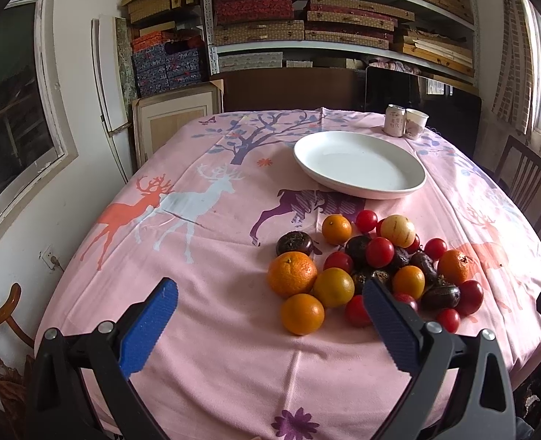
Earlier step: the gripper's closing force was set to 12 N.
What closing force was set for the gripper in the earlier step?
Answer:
12 N
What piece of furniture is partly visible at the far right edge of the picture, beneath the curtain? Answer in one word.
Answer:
Chair
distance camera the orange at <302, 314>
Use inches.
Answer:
Around 6.8 in.
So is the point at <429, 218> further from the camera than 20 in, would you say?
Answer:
No.
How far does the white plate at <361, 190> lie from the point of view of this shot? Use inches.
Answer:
Around 11.8 in.
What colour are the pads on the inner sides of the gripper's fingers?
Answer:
Blue
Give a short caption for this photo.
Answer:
Robot gripper facing assorted fruit on a table
